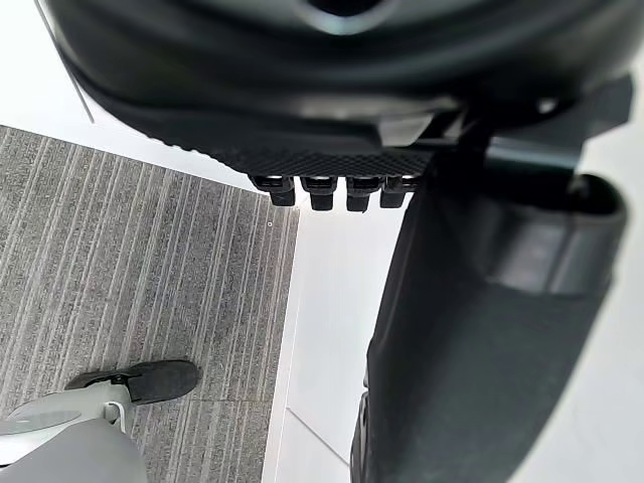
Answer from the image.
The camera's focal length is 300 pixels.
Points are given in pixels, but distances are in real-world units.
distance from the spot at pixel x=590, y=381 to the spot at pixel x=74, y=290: 69.8 cm
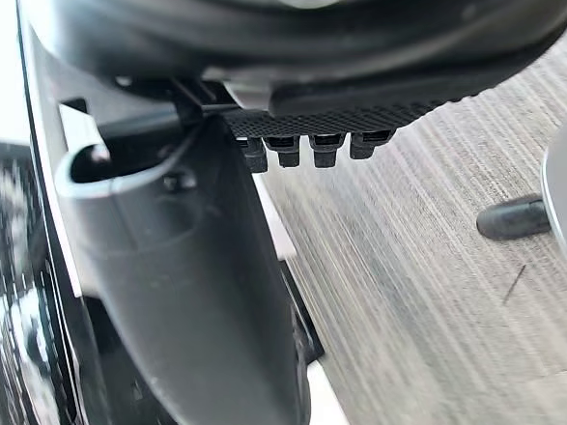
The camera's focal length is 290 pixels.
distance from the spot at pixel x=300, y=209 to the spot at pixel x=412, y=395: 56.0 cm
